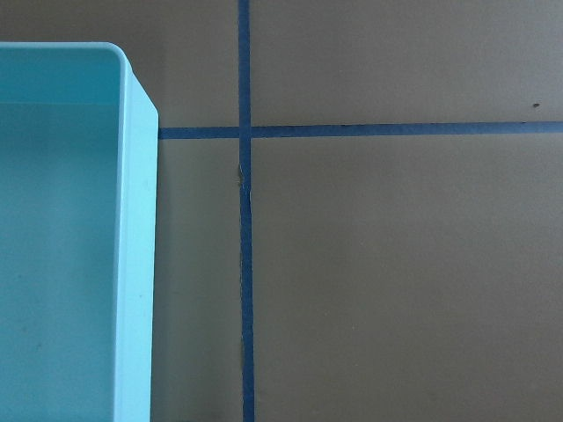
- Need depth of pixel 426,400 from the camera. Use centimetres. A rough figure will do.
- 36 cm
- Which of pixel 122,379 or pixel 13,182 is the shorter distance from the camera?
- pixel 122,379
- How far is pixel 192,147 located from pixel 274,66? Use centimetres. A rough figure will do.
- 10 cm
